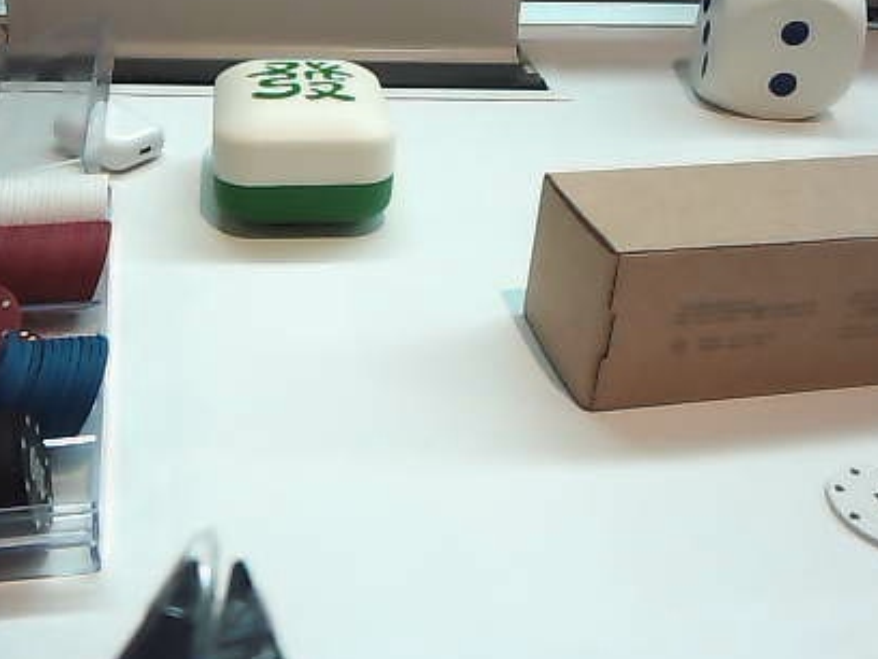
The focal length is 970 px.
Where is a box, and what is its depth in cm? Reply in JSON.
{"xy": [719, 281], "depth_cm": 34.4}
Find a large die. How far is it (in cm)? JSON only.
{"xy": [782, 22], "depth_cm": 58.2}
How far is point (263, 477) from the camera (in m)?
0.328
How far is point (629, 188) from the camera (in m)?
0.376
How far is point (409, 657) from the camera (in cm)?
27.0
